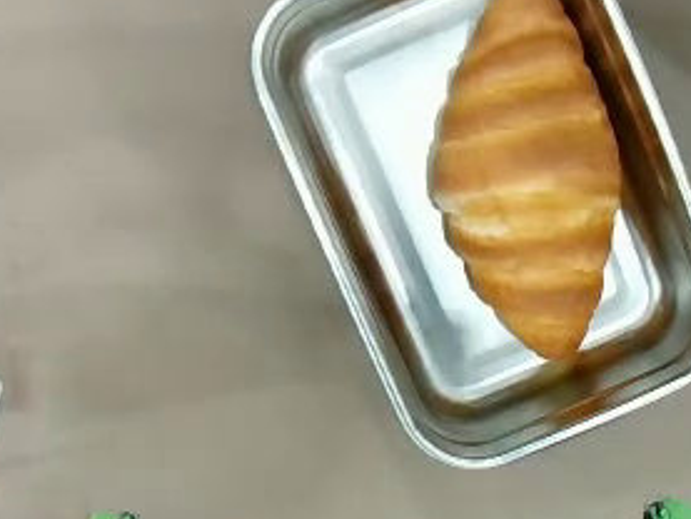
depth reading for the spot at (x=68, y=118) (mm): 367
more distant of the spot at (x=318, y=215) / the spot at (x=629, y=273): spot at (x=629, y=273)
range to the spot at (x=689, y=61) (mm): 352
depth of the spot at (x=111, y=388) (mm): 380
viewer distance to the spot at (x=385, y=253) (mm): 366
distance between the spot at (x=318, y=215) and the spot at (x=208, y=33) (mm): 110
3D dist the spot at (x=68, y=118) to the spot at (x=385, y=253) (mm): 145
Distance (the spot at (x=629, y=273), the spot at (x=689, y=61)) (mm): 93
